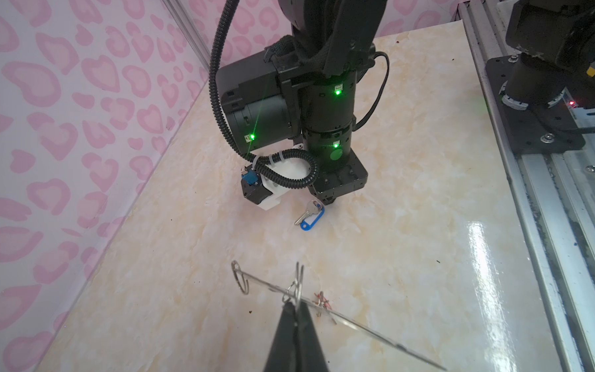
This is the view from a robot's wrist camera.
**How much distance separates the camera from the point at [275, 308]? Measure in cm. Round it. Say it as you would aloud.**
thirty-one centimetres

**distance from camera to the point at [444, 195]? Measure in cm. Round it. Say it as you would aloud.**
thirty-two centimetres

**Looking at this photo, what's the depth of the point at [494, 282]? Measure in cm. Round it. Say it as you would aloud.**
twenty-five centimetres

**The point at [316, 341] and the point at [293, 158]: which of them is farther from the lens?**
the point at [293, 158]

